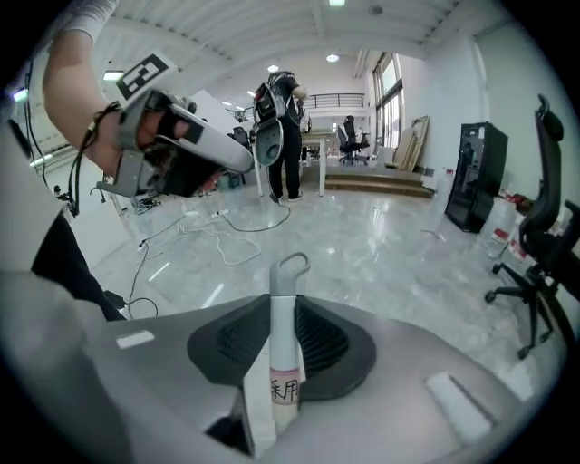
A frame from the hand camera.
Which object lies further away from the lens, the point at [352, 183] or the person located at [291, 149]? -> The more distant is the point at [352, 183].
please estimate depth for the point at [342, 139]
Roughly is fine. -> Somewhere near 3.6m.
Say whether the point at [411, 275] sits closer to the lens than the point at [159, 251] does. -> Yep.
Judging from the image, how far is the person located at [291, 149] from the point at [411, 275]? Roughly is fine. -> 1.5m
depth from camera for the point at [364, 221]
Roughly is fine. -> It's 1.1m away.
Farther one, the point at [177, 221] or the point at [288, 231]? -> That would be the point at [177, 221].
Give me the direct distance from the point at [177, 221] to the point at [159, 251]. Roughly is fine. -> ~0.7m
